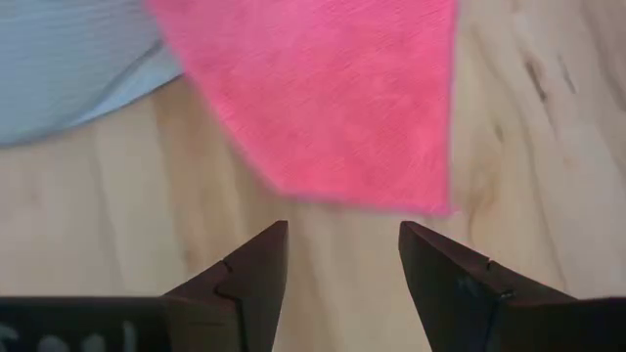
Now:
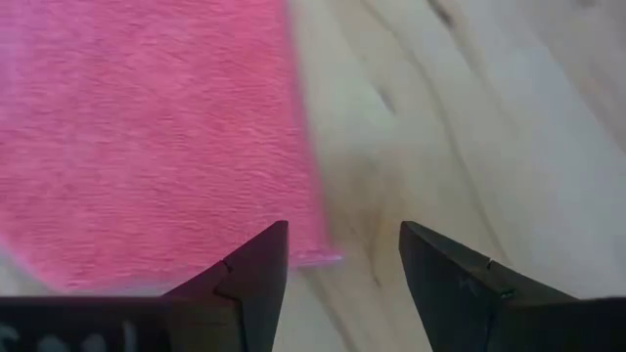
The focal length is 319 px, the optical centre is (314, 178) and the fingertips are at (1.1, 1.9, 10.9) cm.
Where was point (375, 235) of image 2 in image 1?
[473, 211]
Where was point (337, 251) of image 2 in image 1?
[458, 209]
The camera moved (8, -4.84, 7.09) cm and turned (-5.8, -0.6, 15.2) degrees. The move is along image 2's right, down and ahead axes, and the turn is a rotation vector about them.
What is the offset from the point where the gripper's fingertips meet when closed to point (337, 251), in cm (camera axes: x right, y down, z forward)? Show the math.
Match in image 1: (458, 209)
Lens distortion: small
Corrected for the turn = (458, 209) rotated by (5.8, 0.6, -15.2) degrees = (461, 138)
Shift in x = 461 − 337 = 124 px
Pixels from centre = 461 − 314 = 147 px
Depth = (focal length × move right − pixels from centre × move ahead) ÷ shift = (319 × 8 − 147 × 7.09) ÷ 124 = (2552 − 1042.23) ÷ 124 = 1509.77 ÷ 124 = 12.2 cm
Right of the camera = (x − centre x) × depth ÷ focal length = (337 − 314) × 12.2 ÷ 319 = 0.9 cm
Down from the camera = (y − centre y) × depth ÷ focal length = (251 − 178) × 12.2 ÷ 319 = 2.8 cm
From the fingertips = (right, down, depth) − fingertips = (0.9, 2.8, 12.2) − (1.1, 1.9, 10.9) = (-0.2, 0.9, 1.3) cm
Would the fingertips close on that exact spot? maybe
